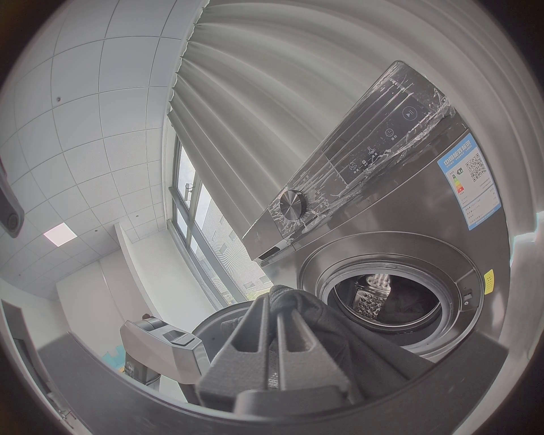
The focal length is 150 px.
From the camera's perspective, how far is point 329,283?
315 mm

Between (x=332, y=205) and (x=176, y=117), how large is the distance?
2.049 metres

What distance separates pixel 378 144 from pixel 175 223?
4192 millimetres

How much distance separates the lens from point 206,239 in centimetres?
259.8

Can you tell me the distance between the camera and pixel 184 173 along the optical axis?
7.208 ft

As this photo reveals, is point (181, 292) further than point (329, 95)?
Yes

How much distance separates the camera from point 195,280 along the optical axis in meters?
3.156

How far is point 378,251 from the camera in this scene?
216mm

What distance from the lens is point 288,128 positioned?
2.287 ft

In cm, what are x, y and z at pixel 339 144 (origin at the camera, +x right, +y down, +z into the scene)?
(10.0, -11.0, 19.5)

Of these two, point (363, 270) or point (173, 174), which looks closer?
point (363, 270)

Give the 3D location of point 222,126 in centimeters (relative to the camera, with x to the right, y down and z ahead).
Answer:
(-36.6, -66.4, 93.7)

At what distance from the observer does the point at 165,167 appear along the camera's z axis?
2206 mm

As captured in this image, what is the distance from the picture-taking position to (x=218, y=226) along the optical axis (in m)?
2.154

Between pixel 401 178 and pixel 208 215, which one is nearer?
pixel 401 178

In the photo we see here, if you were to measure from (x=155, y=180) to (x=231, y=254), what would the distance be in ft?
6.542

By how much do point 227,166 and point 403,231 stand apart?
111.2 cm

